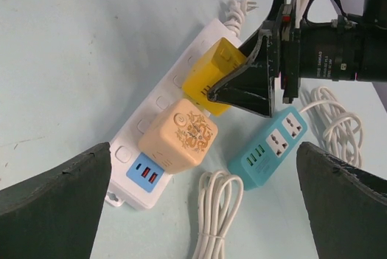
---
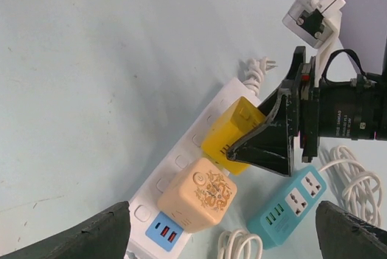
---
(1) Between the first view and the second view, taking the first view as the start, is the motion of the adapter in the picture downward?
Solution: yes
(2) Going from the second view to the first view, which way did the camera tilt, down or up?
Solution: down
